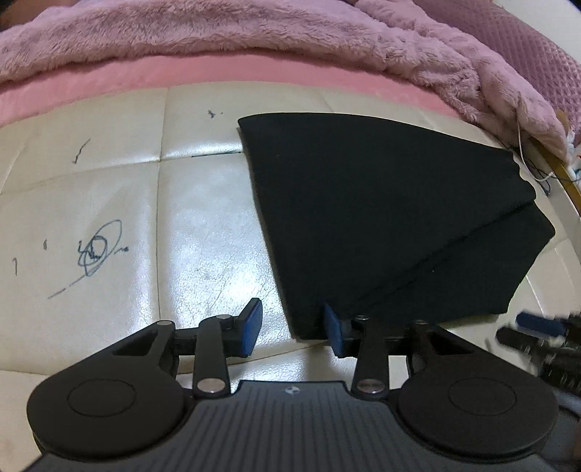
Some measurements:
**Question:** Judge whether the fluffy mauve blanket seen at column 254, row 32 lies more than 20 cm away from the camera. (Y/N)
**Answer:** Y

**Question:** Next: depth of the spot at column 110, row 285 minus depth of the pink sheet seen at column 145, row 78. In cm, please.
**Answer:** about -14.7 cm

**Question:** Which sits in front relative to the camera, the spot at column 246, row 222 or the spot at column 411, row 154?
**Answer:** the spot at column 246, row 222

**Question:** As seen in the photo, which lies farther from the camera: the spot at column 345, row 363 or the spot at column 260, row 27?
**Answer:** the spot at column 260, row 27

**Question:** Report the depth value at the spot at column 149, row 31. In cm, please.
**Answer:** about 27.3 cm

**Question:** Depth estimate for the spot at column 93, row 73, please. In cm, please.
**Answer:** about 26.9 cm

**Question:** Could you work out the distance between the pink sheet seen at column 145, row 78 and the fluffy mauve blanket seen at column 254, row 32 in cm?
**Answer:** about 18.3 cm

